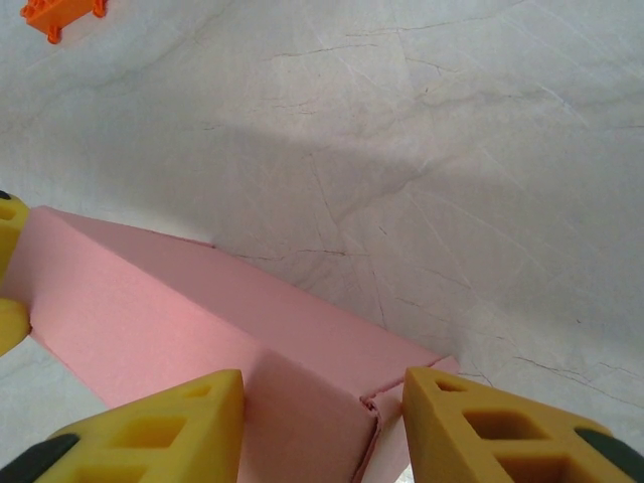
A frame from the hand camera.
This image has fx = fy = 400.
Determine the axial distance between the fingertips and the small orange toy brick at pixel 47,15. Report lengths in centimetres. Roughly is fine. Roughly 32 cm
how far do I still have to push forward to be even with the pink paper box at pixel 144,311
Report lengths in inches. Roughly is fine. Roughly 1 in
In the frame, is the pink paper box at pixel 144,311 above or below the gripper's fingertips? Above
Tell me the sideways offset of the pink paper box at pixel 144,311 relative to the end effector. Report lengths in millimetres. 52 mm left
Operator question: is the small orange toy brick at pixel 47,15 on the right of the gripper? No
